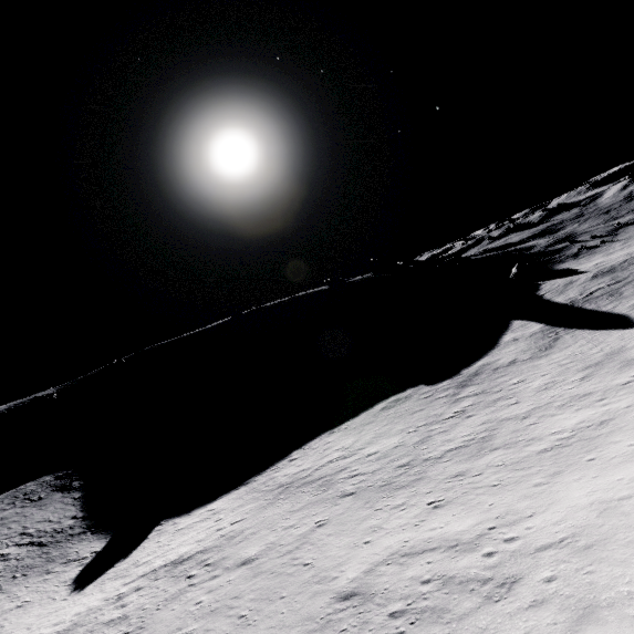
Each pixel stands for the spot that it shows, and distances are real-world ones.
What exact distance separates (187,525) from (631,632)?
31.8m

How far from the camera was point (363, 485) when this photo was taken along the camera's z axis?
22285 mm

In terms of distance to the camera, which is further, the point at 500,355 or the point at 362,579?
the point at 500,355

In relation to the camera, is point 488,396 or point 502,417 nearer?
point 502,417

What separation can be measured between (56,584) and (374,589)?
29697 mm

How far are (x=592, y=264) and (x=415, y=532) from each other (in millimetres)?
58372

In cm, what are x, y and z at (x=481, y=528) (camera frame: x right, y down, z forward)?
(623, 800, 1383)

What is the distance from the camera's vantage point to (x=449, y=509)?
628 inches

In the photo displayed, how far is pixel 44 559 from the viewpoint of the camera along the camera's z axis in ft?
110

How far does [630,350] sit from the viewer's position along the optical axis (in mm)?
25756

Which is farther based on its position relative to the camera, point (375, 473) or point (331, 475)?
point (331, 475)

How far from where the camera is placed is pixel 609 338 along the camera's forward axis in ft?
97.9

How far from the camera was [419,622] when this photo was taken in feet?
35.7

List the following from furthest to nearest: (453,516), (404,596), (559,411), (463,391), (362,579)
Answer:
(463,391) > (559,411) > (453,516) > (362,579) > (404,596)

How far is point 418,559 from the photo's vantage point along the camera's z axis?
44.6 ft

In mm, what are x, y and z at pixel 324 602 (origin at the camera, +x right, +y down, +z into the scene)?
(276, 10518, 13513)

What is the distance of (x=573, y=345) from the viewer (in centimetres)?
3201

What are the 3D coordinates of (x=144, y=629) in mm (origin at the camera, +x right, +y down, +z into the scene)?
(-8048, 14518, 17018)

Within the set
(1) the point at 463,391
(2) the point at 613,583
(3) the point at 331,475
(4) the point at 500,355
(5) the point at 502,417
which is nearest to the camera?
(2) the point at 613,583

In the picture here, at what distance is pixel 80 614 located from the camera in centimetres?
2228

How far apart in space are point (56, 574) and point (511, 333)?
171 ft

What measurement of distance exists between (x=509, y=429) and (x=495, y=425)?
159cm

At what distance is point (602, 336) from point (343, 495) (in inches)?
1027
